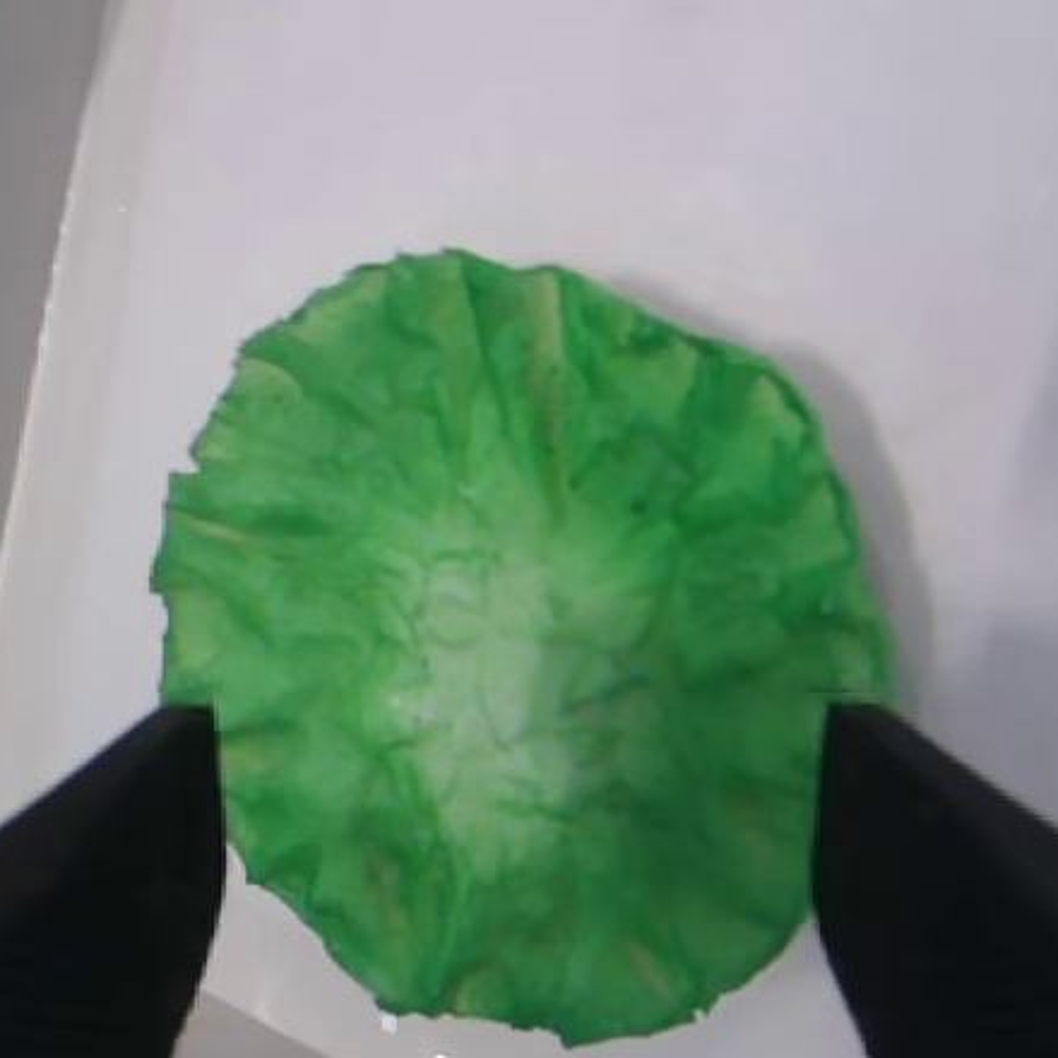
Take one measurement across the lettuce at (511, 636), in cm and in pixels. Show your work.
True size ≈ 10.8 cm
Endpoints: (376, 999), (635, 306)
Size in the image = √((635 − 376)² + (999 − 306)²) = 740 px
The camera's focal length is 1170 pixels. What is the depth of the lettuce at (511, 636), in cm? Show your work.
Depth = focal length × true size / size in the image = 1170 × 10.8 / 740 = 17.1 cm
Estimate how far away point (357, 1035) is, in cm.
22.3
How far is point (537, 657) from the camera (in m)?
0.182
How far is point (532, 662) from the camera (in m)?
0.183
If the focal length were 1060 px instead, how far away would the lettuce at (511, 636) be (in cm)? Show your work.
Depth = focal length × true size / size in the image = 1060 × 10.8 / 740 = 15.5 cm
